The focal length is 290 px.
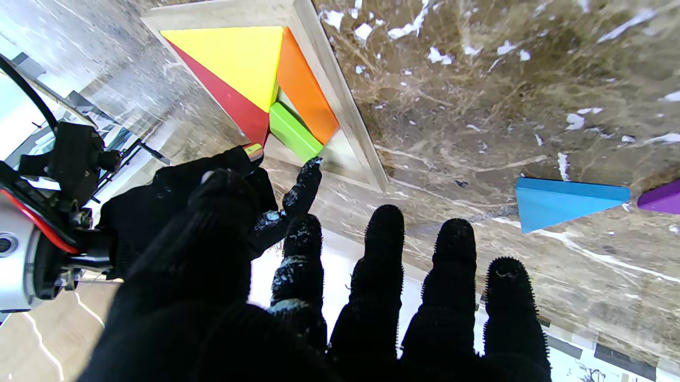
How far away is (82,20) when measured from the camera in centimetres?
29.6

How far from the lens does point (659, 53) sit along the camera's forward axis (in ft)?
0.28

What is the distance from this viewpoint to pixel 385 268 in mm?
119

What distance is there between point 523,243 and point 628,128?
13.2cm

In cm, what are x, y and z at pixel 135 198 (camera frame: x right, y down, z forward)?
(-13.3, 0.2, 18.3)

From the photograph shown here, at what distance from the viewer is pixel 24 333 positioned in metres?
0.72

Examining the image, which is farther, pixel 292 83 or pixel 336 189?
pixel 336 189

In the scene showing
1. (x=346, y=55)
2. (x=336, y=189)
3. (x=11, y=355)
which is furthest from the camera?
(x=11, y=355)

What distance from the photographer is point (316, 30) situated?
141 mm

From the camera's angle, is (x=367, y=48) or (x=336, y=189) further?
(x=336, y=189)

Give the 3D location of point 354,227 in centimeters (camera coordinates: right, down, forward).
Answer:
(1.6, 4.9, 43.7)

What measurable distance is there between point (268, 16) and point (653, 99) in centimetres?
15.9

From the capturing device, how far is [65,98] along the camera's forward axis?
123.2cm

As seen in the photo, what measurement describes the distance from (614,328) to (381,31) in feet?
1.12

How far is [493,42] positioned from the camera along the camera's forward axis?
0.11 m

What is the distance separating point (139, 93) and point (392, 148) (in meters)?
0.40

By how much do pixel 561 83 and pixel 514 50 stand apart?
0.02 metres

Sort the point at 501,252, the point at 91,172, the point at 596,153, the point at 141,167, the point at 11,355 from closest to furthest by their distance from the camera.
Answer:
the point at 596,153 < the point at 91,172 < the point at 501,252 < the point at 11,355 < the point at 141,167

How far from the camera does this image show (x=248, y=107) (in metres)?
0.23

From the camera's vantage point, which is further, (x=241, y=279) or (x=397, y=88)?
(x=397, y=88)

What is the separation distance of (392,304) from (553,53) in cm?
10.7

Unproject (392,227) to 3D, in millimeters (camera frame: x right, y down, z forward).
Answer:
(22, 14, 131)

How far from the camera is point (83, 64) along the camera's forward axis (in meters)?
0.44
